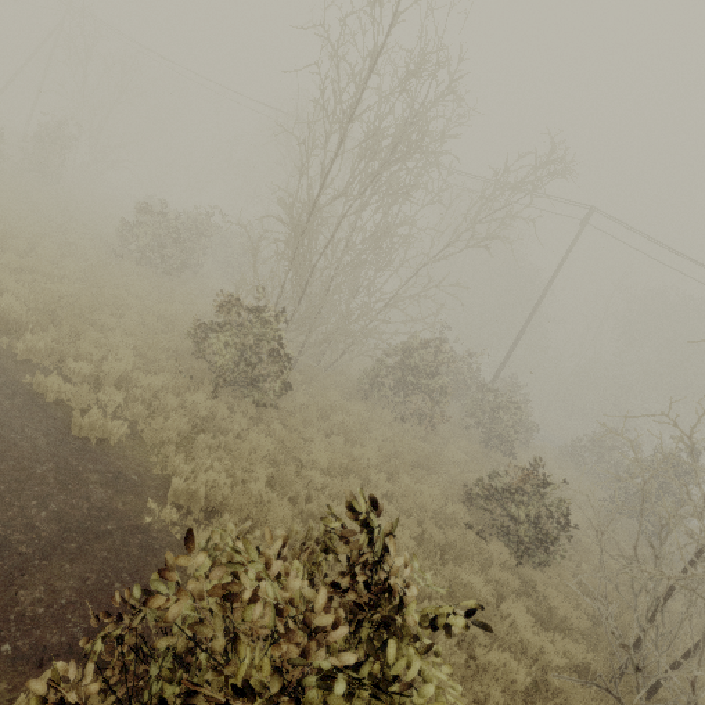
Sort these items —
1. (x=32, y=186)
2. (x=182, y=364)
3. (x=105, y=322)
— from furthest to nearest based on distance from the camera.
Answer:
1. (x=32, y=186)
2. (x=105, y=322)
3. (x=182, y=364)

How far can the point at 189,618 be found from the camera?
97.5 inches

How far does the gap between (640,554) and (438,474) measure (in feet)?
23.6

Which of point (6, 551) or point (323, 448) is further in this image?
point (323, 448)

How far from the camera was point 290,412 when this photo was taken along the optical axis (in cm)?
1147

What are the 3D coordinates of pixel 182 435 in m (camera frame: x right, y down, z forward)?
(-3.01, 1.44, 7.83)

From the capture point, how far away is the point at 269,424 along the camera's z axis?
984 centimetres

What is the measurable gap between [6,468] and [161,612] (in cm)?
428

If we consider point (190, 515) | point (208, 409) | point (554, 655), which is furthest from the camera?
point (208, 409)

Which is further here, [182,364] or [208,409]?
[182,364]

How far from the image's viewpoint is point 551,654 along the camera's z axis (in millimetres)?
6697

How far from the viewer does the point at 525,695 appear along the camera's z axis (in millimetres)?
6476

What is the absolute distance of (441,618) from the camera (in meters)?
2.38

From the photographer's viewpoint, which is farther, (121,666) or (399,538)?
(399,538)

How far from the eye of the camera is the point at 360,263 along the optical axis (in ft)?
46.5

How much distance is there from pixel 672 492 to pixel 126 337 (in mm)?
18470

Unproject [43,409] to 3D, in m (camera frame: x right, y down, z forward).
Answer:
(-4.78, 0.86, 6.78)

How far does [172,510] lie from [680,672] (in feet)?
18.4

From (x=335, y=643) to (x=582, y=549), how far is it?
12.6 m
